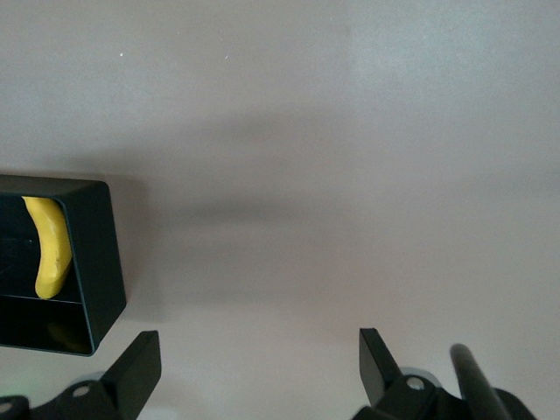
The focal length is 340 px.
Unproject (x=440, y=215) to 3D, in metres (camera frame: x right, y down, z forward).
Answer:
(0.207, 0.006, 0.440)

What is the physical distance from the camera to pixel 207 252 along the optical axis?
505 mm

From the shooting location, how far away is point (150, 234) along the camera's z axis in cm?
50.7

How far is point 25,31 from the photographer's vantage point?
17.01 inches

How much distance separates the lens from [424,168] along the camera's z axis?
0.423 meters

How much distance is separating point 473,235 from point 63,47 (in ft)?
1.928

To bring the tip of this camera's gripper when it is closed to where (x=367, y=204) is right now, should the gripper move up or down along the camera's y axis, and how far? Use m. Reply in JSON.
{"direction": "up", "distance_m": 0.069}

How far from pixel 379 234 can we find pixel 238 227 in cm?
19.6

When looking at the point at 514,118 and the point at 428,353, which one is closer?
the point at 514,118

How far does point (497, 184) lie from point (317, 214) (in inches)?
8.97

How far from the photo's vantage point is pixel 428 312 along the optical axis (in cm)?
48.9

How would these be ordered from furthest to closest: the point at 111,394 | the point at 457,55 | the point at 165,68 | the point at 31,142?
the point at 31,142
the point at 165,68
the point at 457,55
the point at 111,394

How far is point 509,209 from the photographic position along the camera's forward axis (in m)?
0.426

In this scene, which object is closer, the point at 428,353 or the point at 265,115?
the point at 265,115

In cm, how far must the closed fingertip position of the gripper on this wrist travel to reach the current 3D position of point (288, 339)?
40.0

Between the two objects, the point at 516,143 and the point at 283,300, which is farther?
the point at 283,300

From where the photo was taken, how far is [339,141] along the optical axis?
42.7 cm

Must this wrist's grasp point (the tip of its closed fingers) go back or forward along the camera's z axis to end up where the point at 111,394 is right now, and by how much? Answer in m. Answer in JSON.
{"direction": "back", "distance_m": 0.053}

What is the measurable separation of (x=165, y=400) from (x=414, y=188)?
57.2cm

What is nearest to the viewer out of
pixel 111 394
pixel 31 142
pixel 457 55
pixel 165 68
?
pixel 111 394

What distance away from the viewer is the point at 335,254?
0.478 m

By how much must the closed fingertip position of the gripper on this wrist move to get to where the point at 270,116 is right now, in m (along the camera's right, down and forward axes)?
(-0.004, -0.179, 0.264)

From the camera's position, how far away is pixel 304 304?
1.681 ft

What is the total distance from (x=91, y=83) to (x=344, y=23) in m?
0.331

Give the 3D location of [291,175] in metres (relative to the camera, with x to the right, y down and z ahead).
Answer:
(0.013, -0.048, 0.449)

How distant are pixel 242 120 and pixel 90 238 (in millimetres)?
254

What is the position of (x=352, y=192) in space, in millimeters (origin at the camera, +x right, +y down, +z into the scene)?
(92, -25, 445)
